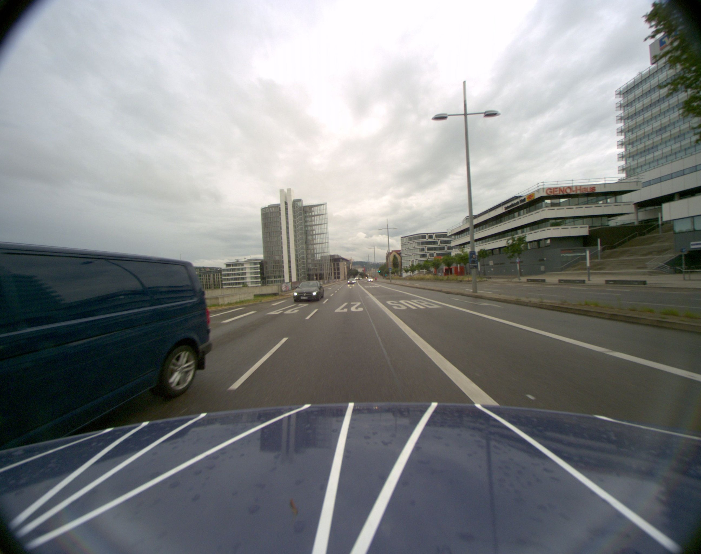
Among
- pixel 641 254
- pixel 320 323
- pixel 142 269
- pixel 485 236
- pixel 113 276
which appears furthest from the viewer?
pixel 485 236

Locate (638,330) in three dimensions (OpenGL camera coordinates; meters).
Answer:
(7.61, -1.33, -6.53)

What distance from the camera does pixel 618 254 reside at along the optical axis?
42312 mm

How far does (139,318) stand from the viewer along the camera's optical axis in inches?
113

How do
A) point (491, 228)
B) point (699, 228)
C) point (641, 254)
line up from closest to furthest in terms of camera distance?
1. point (699, 228)
2. point (641, 254)
3. point (491, 228)

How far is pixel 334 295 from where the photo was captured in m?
22.9

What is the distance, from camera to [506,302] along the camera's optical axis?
12195 mm

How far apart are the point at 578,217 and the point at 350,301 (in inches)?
2456

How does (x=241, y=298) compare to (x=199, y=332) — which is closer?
(x=199, y=332)

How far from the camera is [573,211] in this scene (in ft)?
159

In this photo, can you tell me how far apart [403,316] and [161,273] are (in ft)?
27.4

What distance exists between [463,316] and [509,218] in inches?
2902

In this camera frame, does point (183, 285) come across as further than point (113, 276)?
Yes

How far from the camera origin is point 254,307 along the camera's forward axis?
15.4m

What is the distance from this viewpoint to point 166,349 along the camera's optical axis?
318 cm

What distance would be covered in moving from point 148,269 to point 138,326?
0.91m

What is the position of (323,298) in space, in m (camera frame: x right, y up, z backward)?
(-2.33, -1.50, -19.83)

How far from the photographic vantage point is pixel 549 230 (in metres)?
49.1

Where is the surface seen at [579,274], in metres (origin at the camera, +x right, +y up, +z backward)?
(37.27, 0.79, -40.37)

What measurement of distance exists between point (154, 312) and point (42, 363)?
1.20 m

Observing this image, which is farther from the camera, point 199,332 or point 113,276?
point 199,332

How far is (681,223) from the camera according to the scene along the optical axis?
31876 millimetres

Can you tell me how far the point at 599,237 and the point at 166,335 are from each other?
220 feet
